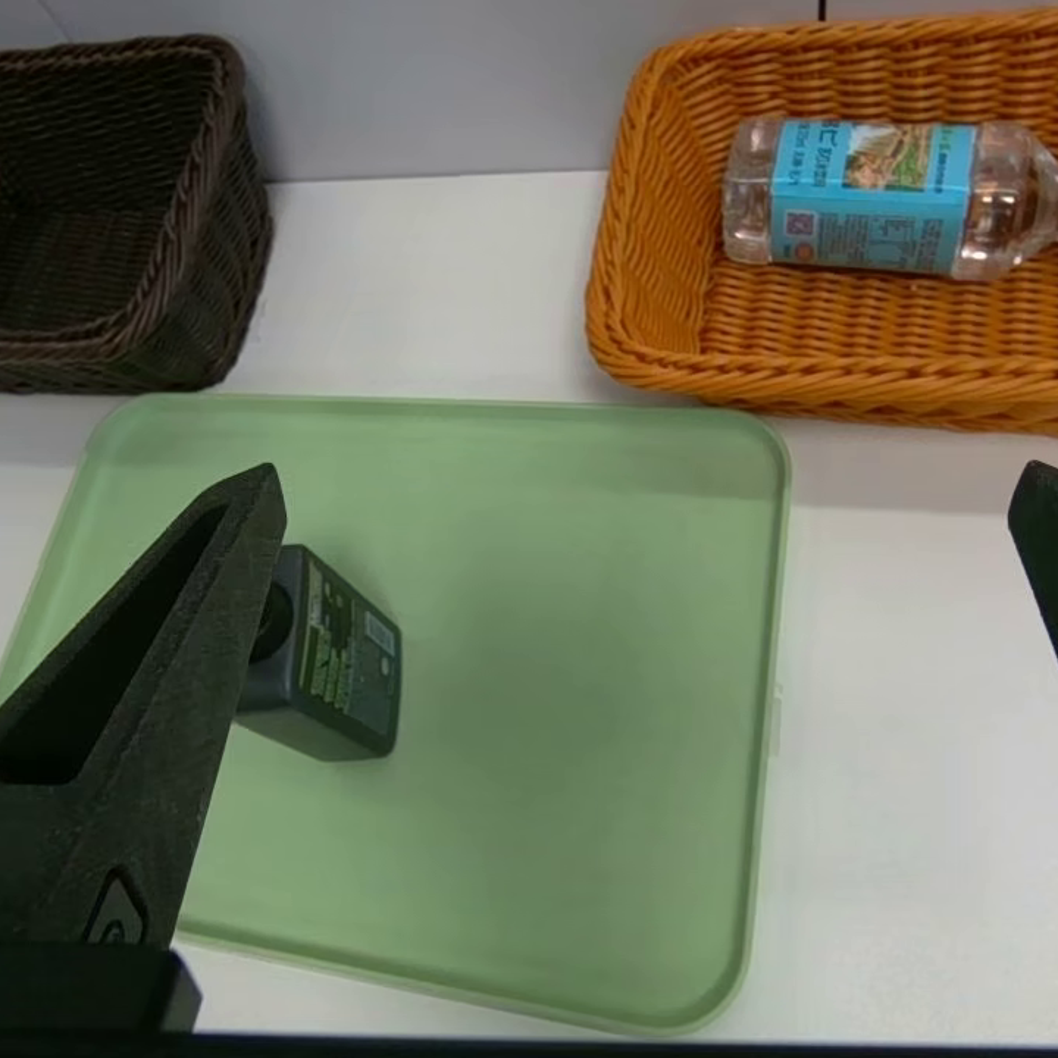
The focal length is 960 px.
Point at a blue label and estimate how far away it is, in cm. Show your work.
Location: (870, 185)
Edge pixels: (771, 185), (968, 200)
Apparent size = √((968 − 771)² + (200 − 185)²) = 198 px
Physical size ≈ 8.4 cm
Distance = focal length × physical size ÷ apparent size = 960 × 8.4 ÷ 198 = 40.7 cm
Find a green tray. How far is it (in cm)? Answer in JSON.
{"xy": [512, 869], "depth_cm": 39.5}
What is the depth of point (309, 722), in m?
0.36
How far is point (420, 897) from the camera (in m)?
0.40
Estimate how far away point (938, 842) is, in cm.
36.5
